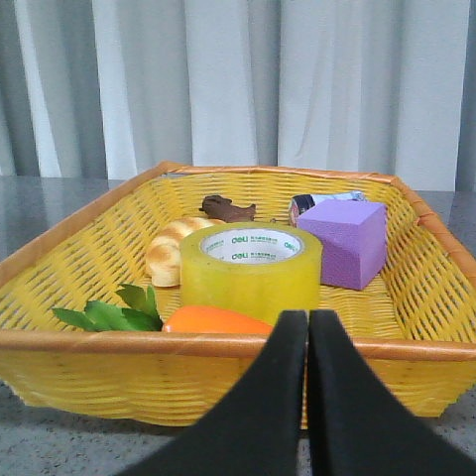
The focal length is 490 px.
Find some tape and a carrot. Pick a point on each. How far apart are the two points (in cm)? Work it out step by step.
Tape: pixel (258, 270), depth ≈ 32.4 cm
Carrot: pixel (207, 319), depth ≈ 28.0 cm
Difference in the image plane ≈ 3.5 cm
Depth difference = 32.4 - 28.0 = 4.4 cm
Total distance = √(difference in the image plane² + depth difference²) = √(3.5² + 4.4²) = 5.6 cm
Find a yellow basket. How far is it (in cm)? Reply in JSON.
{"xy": [432, 324], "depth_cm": 31.5}
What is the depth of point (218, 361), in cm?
21.6
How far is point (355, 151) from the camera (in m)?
0.708
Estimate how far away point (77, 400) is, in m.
0.233
